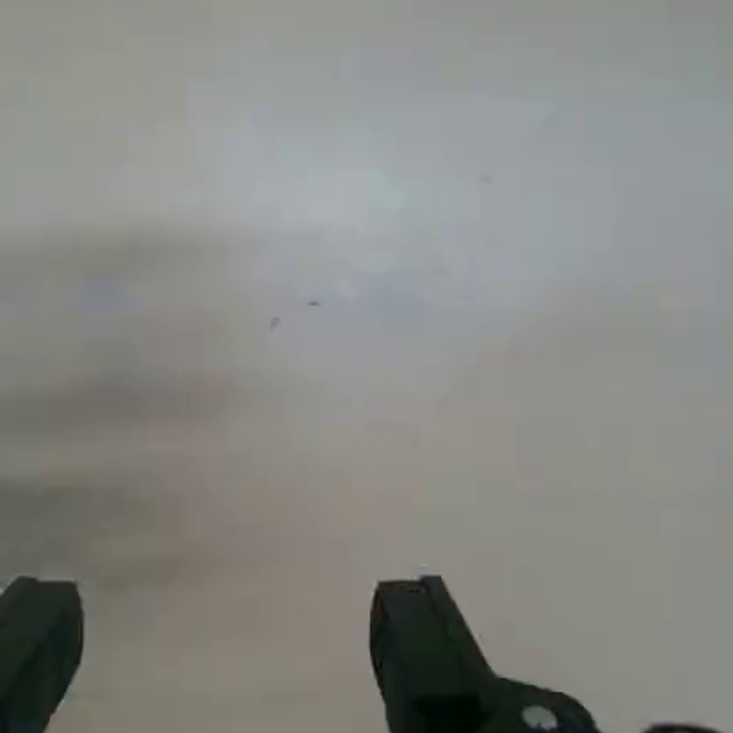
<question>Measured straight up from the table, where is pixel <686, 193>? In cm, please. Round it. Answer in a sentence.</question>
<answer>It's 0 centimetres up.</answer>
